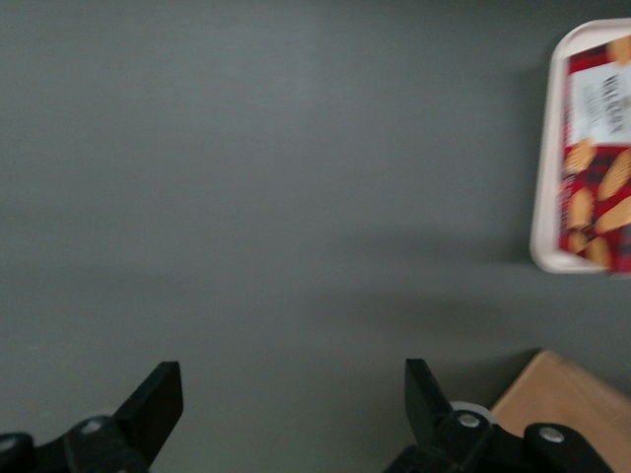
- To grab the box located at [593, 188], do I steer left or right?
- Hmm, right.
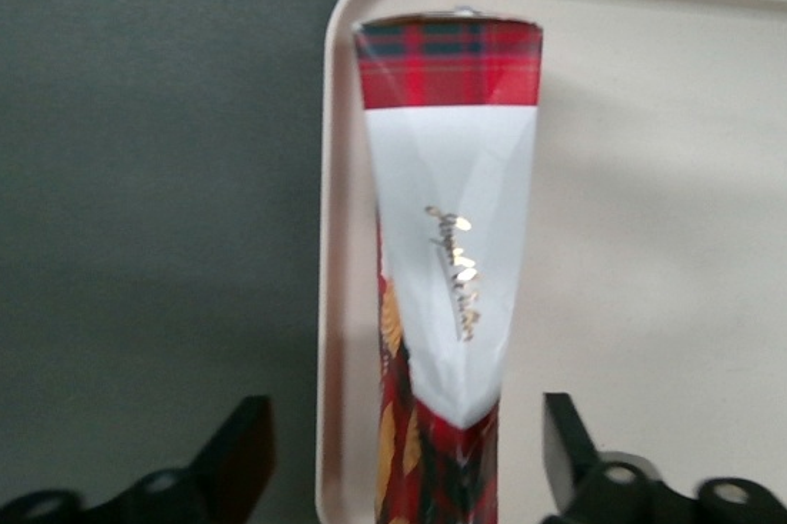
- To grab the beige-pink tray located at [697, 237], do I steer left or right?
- Hmm, right.
